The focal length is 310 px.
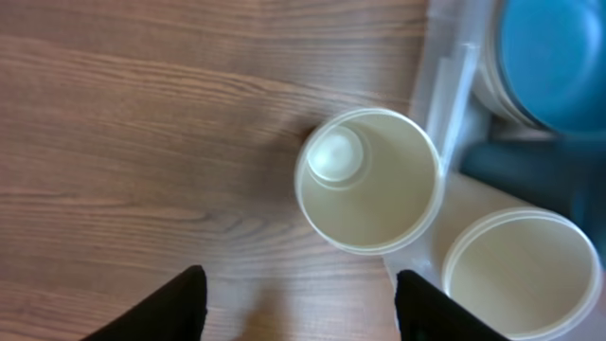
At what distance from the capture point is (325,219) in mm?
216

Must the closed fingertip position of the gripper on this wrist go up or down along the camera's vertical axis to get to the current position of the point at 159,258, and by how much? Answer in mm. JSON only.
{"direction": "down", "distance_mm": 71}

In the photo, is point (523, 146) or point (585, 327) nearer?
point (523, 146)

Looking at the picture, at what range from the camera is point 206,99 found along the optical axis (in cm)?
33.8

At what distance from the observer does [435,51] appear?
1.093 ft

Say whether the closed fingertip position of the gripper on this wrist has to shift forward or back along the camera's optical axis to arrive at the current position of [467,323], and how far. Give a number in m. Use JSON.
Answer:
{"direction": "back", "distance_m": 0.032}

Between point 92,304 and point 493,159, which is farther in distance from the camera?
point 92,304

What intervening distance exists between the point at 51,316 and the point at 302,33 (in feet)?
1.491

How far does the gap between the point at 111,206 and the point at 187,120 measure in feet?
0.445

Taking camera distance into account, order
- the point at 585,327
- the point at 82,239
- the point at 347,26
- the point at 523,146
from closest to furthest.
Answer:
the point at 523,146, the point at 347,26, the point at 82,239, the point at 585,327

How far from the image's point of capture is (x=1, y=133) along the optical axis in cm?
33.8

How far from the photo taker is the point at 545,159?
25.4 centimetres

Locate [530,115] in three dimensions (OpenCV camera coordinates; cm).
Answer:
(19.0, -4.8, 25.7)

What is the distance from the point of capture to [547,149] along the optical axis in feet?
0.867

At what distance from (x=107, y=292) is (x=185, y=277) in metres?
0.377

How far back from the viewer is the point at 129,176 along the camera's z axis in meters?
0.350

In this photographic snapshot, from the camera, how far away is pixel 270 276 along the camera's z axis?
0.378 m

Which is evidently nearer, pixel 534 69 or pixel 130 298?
pixel 534 69

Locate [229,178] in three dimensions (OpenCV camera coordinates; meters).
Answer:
(-0.087, 0.008, 0.354)

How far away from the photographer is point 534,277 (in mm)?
211

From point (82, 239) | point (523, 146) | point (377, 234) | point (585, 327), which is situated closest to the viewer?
point (377, 234)

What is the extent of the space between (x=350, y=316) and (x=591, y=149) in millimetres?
303

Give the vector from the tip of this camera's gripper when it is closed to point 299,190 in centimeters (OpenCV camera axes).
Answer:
(-0.2, -2.2, 9.4)

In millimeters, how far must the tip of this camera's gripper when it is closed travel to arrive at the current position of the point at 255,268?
299

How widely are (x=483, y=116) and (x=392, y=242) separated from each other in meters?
0.232

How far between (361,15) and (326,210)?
222 mm

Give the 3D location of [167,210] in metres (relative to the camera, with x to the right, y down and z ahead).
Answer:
(-0.161, 0.046, 0.359)
